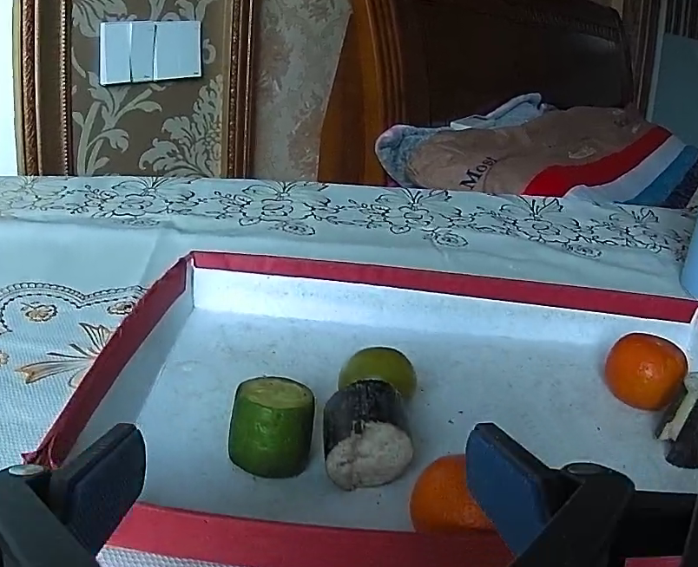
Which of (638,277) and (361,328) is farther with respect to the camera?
(638,277)

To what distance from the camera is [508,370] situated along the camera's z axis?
0.33 metres

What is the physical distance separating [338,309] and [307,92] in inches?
36.93

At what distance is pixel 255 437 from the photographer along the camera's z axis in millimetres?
237

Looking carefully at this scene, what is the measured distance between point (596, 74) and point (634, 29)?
757mm

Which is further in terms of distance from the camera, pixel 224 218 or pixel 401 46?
pixel 401 46

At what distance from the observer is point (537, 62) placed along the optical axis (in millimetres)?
1732

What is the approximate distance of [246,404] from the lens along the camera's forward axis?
23.9 centimetres

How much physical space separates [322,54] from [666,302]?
997mm

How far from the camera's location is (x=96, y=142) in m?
0.85

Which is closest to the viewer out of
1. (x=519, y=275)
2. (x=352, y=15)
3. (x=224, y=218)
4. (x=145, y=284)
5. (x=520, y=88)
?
(x=145, y=284)

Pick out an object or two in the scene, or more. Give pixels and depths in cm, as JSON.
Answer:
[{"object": "red-rimmed tray", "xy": [444, 279], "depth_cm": 35.8}, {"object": "orange", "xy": [444, 496], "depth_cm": 19.8}, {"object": "green cucumber chunk", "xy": [273, 426], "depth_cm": 23.6}, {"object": "dark eggplant chunk", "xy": [368, 435], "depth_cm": 23.2}]

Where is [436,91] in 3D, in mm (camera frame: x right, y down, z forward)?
(185, -400, 1313)

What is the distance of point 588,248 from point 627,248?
4.3cm

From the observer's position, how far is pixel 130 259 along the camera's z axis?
0.41 meters

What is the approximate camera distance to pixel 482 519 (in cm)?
19.4

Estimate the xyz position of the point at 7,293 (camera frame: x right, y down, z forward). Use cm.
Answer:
(-20.6, 0.6, 35.5)

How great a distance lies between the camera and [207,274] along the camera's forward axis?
13.85 inches
